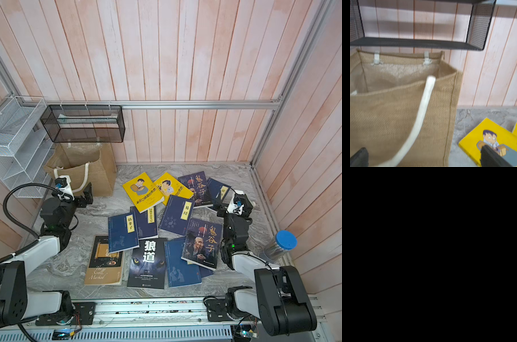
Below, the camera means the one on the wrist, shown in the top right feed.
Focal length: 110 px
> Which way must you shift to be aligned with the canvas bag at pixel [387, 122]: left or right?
Left
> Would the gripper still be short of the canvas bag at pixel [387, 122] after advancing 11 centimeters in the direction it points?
No
